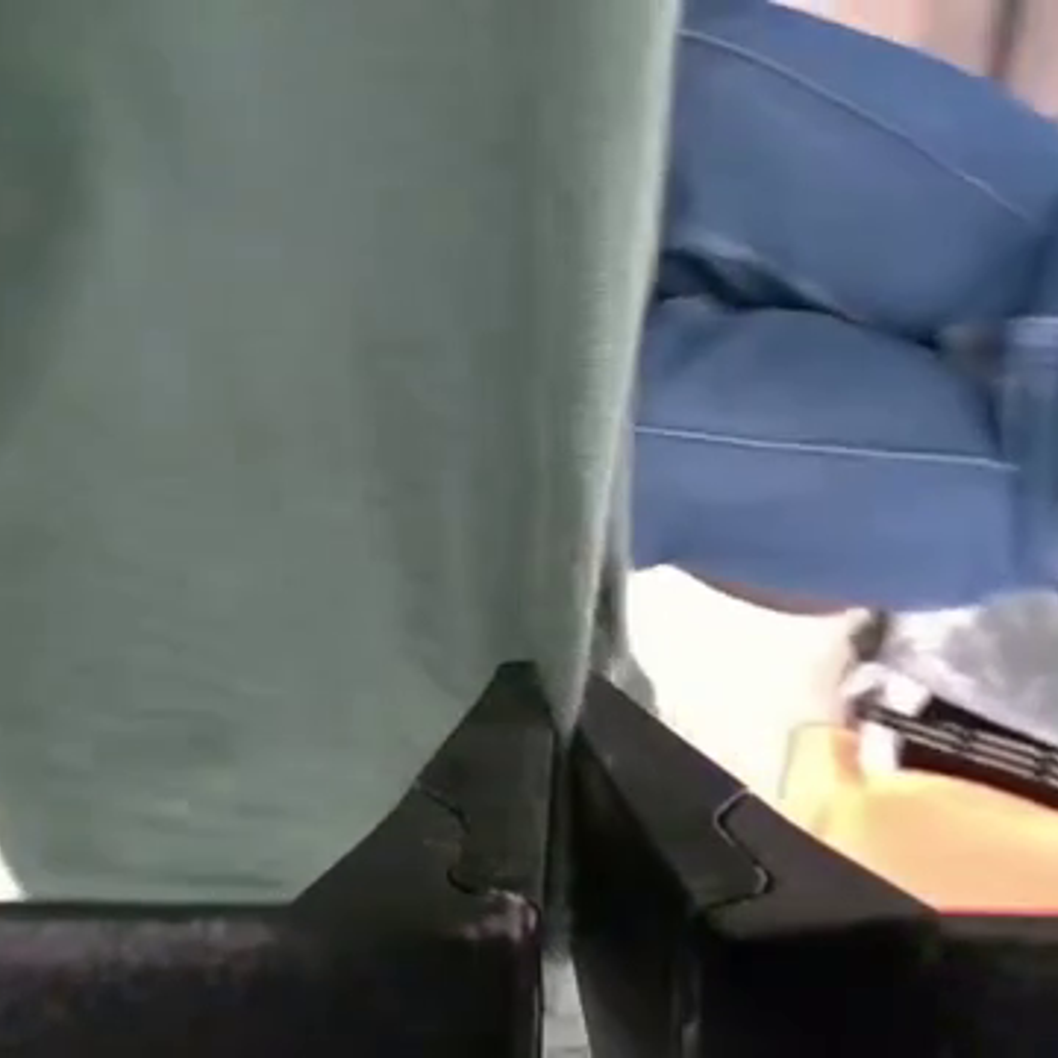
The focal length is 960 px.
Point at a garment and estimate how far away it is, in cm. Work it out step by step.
Pixel: (936, 307)
Edge pixels: (878, 603), (976, 81)
Apparent size = sqrt((976 - 878)^2 + (603 - 81)^2) = 531 px
Actual size: about 37.9 cm
Distance from the camera = focal length * actual size / apparent size = 960 * 37.9 / 531 = 68.5 cm
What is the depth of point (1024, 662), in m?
1.643
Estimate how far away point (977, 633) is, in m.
1.709
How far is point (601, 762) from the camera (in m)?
0.077
